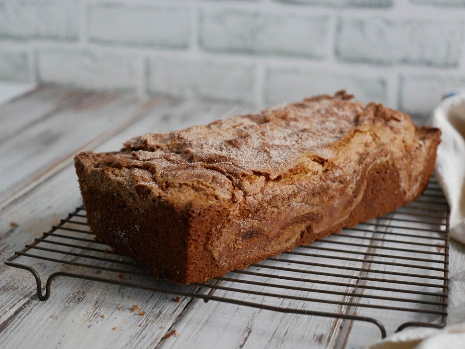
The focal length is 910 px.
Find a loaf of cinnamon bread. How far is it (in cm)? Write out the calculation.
Position in the image: (253, 183)
Endpoints: (88, 216), (437, 144)
Apparent size = √((437 - 88)² + (216 - 144)²) = 356 px
True size ≈ 23.5 cm
Distance from the camera = focal length · true size / apparent size = 910 · 23.5 / 356 = 60.1 cm
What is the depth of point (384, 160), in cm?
65.3
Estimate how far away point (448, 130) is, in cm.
73.9
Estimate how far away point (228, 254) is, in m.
0.567
